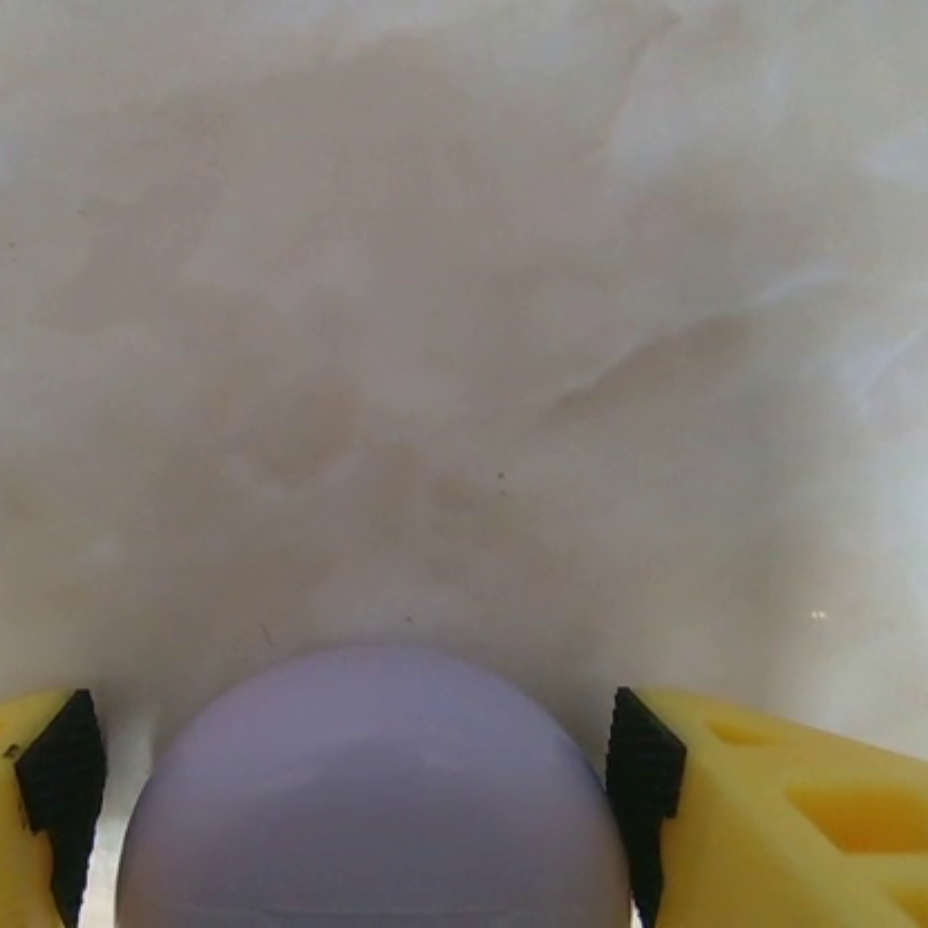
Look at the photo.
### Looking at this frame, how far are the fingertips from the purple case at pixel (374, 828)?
I'd put it at 1.7 centimetres.

